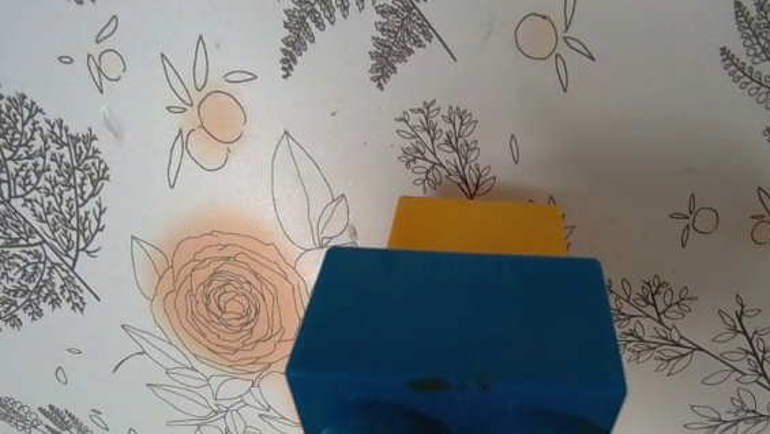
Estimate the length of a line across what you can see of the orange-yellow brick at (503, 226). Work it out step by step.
Real size ≈ 2.8 cm
Edge pixels: (392, 221), (564, 229)
Size in the image = sqrt((564 - 392)^2 + (229 - 221)^2) = 172 px
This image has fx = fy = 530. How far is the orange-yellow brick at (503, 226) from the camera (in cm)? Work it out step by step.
Distance = focal length * real size / size in the image = 530 * 2.8 / 172 = 8.6 cm
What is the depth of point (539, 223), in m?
0.088
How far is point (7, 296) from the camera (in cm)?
13.3
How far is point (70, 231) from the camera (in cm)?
12.5
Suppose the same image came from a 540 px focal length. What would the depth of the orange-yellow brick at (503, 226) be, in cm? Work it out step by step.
Distance = focal length * real size / size in the image = 540 * 2.8 / 172 = 8.8 cm
